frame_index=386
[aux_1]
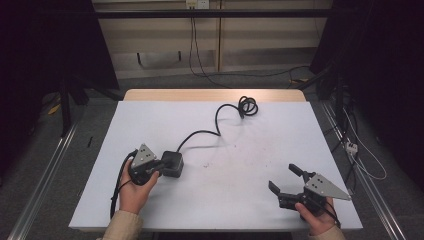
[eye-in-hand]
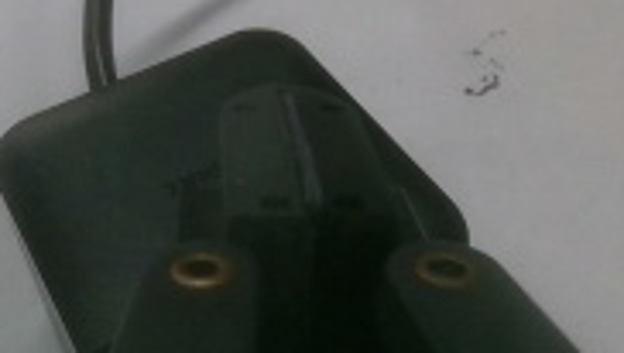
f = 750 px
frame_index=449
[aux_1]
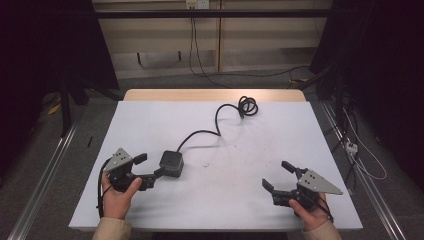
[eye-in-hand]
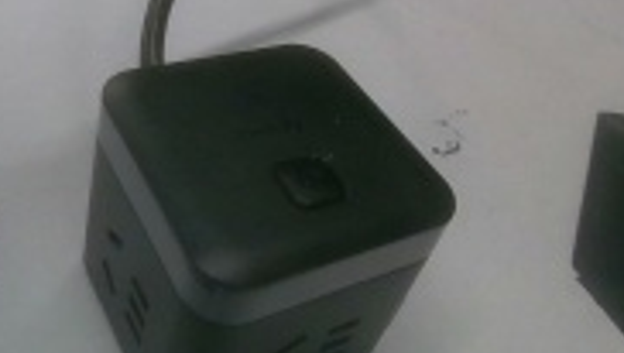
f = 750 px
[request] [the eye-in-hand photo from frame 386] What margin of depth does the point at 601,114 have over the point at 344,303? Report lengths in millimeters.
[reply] about 130 mm
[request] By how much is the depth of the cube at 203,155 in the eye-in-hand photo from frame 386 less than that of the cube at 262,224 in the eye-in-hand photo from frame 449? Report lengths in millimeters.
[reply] 40 mm
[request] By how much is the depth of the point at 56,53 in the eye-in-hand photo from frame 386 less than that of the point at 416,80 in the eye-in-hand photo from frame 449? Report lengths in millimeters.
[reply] 78 mm
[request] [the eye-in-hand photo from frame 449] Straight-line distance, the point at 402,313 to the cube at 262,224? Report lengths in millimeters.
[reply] about 85 mm
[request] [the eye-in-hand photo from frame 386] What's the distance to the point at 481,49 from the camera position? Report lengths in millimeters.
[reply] about 226 mm
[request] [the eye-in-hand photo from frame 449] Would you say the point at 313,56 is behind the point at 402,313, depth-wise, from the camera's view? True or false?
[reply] false
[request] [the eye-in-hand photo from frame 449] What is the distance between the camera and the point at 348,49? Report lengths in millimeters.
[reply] about 288 mm
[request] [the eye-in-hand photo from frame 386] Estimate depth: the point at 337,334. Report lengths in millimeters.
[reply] about 84 mm
